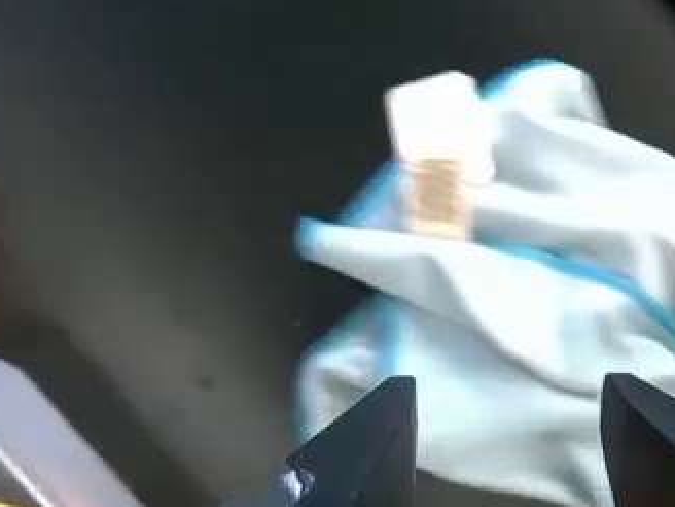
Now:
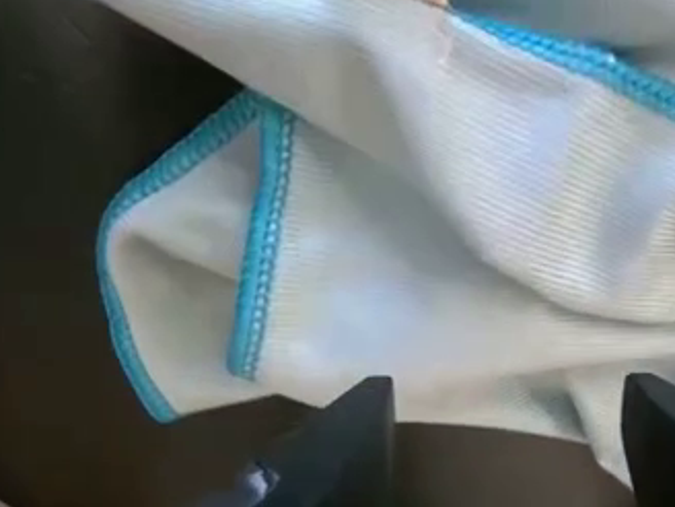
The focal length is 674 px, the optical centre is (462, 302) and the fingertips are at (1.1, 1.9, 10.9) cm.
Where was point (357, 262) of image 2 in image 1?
[436, 370]
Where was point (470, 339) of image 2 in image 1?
[501, 410]
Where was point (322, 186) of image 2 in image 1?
[415, 334]
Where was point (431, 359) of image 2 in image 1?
[480, 426]
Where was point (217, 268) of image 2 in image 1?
[360, 387]
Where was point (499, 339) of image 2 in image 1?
[517, 404]
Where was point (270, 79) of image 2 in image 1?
[395, 278]
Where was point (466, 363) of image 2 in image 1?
[500, 423]
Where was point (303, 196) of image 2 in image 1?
[407, 340]
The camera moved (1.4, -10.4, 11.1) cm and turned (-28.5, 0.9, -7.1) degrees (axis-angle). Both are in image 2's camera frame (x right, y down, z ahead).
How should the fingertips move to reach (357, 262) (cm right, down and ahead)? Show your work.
In image 1: (436, 370)
Lens distortion: small
Without the rotation = (436, 370) rotated by (28.5, -0.9, 7.1) degrees = (436, 15)
Disparity in y = 15 - 262 = -247 px
Pixels from centre = 15 - 302 = -287 px
Depth = (focal length · move down - pixels from centre · move ahead) / disparity = (674 · (-10.4) - (-287) · 11.1) / (-247) = (-7009.6 - (-3185.7)) / (-247) = -3823.9 / (-247) = 15.5 cm
Right of the camera = (x - centre x) · depth / focal length = (357 - 462) · 15.5 / 674 = -2.4 cm
Down from the camera = (y - centre y) · depth / focal length = (262 - 302) · 15.5 / 674 = -0.9 cm
From the fingertips = (right, down, depth) - fingertips = (-2.4, -0.9, 15.5) - (1.1, 1.9, 10.9) = (-3.5, -2.8, 4.6) cm
Is that point where the fingertips would close? no
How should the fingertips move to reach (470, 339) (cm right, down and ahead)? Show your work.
In image 1: (501, 410)
Lens distortion: small
Without the rotation = (501, 410) rotated by (28.5, -0.9, 7.1) degrees = (499, 69)
Disparity in y = 69 - 339 = -270 px
Pixels from centre = 69 - 302 = -233 px
Depth = (focal length · move down - pixels from centre · move ahead) / disparity = (674 · (-10.4) - (-233) · 11.1) / (-270) = (-7009.6 - (-2586.3)) / (-270) = -4423.3 / (-270) = 16.4 cm
Right of the camera = (x - centre x) · depth / focal length = (470 - 462) · 16.4 / 674 = 0.2 cm
Down from the camera = (y - centre y) · depth / focal length = (339 - 302) · 16.4 / 674 = 0.9 cm
From the fingertips = (right, down, depth) - fingertips = (0.2, 0.9, 16.4) - (1.1, 1.9, 10.9) = (-0.9, -1.0, 5.5) cm
Is that point where the fingertips would close? no
